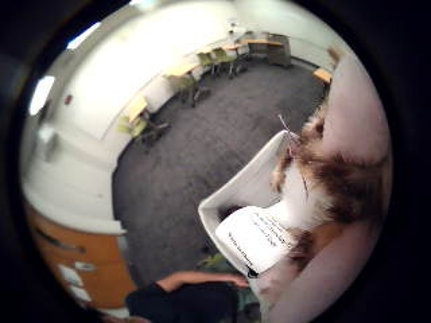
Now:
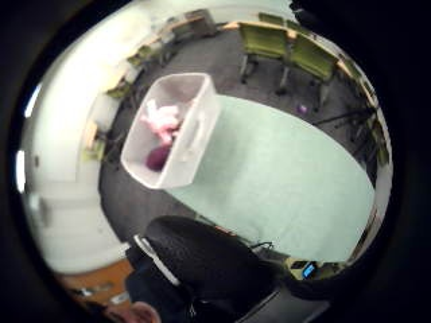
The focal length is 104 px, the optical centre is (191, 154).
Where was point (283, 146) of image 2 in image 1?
out of view
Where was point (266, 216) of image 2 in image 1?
out of view
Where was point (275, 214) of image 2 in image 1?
out of view
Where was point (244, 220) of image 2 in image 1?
out of view
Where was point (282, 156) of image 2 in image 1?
out of view
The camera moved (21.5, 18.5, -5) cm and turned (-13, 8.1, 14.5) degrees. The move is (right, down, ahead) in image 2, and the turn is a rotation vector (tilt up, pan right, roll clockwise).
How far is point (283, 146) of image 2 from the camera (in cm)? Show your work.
Same point in image 1: out of view, so can't triangulate
Estimated depth ≈ 27.6 cm
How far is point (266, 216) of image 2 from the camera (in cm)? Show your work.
Same point in image 1: out of view, so can't triangulate
Estimated depth ≈ 27.0 cm
